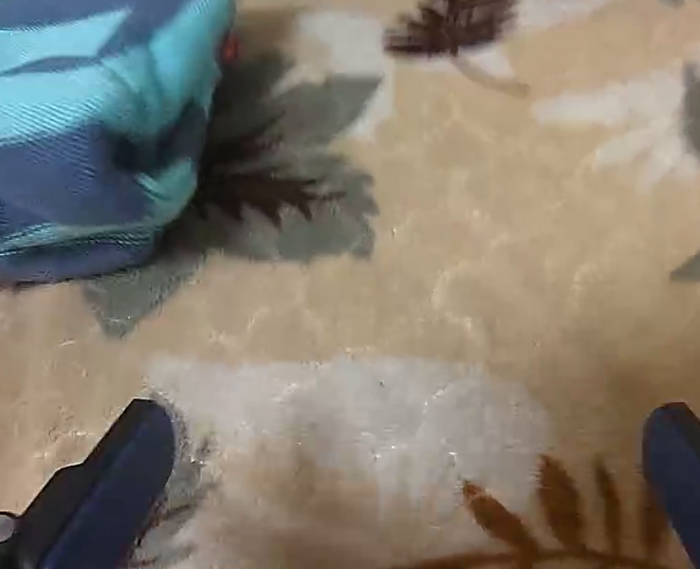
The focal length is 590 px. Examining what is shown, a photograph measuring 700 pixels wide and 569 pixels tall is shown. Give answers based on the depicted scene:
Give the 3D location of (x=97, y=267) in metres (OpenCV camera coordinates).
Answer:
(-0.094, -0.005, 0.203)

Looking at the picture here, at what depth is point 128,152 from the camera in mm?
167

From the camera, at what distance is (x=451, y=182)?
202 millimetres

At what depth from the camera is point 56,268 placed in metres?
0.203

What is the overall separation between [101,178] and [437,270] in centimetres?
10.9

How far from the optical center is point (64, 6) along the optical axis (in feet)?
0.713

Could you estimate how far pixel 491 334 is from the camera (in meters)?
0.172

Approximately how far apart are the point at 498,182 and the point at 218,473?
13.5cm

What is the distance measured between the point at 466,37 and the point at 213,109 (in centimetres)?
12.0

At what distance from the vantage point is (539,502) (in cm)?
14.8

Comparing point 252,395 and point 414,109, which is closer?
point 252,395

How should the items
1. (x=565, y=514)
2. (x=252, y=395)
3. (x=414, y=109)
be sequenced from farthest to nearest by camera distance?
(x=414, y=109) → (x=252, y=395) → (x=565, y=514)

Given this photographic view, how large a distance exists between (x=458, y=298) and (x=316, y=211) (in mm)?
62

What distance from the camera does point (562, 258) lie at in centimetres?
17.8

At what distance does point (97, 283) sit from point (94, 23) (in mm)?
105

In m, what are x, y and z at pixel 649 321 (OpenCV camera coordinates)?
(0.091, 0.013, 0.162)

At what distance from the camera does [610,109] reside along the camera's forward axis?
201mm

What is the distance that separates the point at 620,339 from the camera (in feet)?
0.530

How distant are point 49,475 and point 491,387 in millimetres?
149

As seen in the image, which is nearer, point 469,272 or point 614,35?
point 469,272

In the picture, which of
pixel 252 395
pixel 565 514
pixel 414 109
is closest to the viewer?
pixel 565 514

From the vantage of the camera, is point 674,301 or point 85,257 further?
point 85,257

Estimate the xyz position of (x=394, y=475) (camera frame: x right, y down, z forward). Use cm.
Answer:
(1.2, 5.5, 16.0)
